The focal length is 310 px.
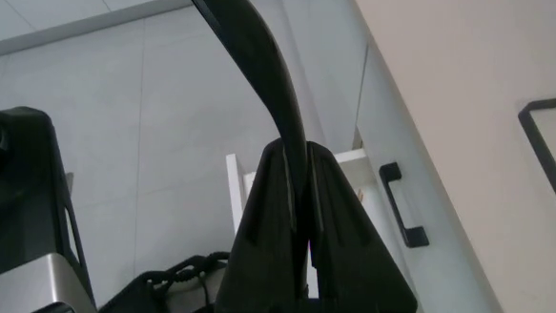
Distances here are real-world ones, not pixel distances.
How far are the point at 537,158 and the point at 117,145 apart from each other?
1.413 metres

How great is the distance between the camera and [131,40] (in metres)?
1.633

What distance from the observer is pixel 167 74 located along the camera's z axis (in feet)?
4.762

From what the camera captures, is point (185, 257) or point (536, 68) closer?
point (536, 68)

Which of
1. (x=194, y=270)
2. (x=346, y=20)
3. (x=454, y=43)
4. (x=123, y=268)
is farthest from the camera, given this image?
(x=123, y=268)

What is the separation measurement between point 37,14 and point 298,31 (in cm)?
141.8

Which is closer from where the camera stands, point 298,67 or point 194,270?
point 194,270

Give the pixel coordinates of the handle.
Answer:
[255, 59]

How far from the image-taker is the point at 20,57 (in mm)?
1807

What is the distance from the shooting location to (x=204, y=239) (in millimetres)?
1052

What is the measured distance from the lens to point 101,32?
5.679 ft

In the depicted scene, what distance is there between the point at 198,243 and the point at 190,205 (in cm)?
14.8

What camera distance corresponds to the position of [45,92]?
1.617 m

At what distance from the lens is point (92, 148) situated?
136.5 cm

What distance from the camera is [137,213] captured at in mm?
1165

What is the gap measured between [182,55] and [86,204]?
785 millimetres

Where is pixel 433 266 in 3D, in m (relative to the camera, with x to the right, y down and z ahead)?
(0.166, 0.118, 0.332)

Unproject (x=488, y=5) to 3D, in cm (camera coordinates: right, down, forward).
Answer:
(22.2, -15.9, 33.0)
